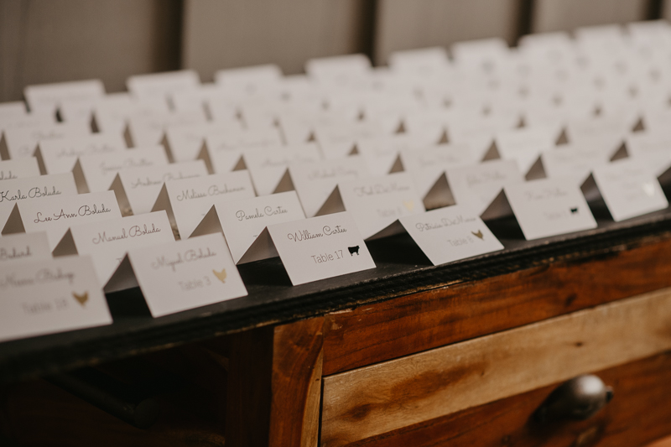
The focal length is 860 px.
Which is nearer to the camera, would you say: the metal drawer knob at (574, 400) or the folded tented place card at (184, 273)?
the folded tented place card
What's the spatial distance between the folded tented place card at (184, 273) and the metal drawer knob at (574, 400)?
46.9 cm
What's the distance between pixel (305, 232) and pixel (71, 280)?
20.3 cm
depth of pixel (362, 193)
81.5 cm
